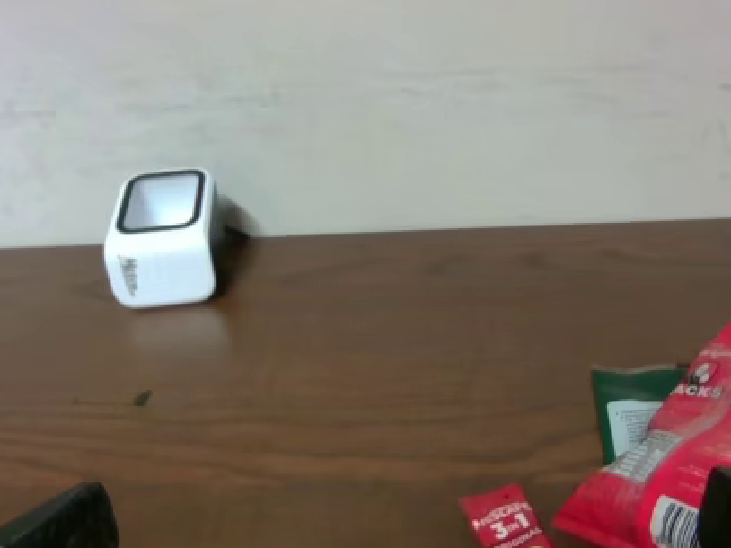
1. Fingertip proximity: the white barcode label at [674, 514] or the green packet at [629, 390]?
white barcode label
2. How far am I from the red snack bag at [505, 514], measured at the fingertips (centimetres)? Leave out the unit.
21.1
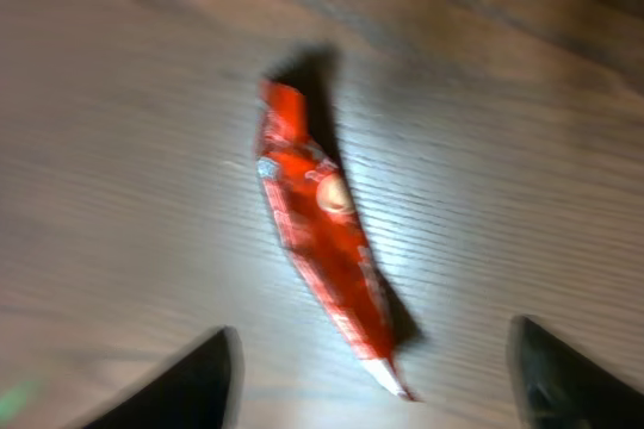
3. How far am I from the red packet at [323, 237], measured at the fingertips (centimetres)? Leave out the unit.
6.2
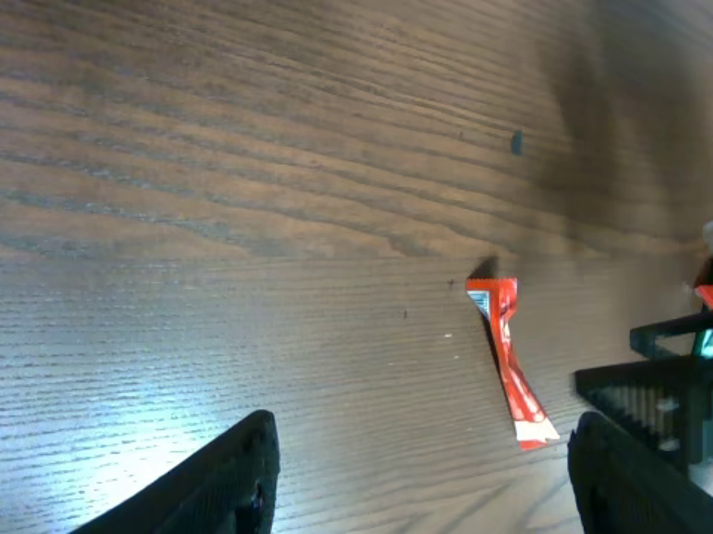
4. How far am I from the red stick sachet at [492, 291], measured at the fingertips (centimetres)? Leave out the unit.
23.7
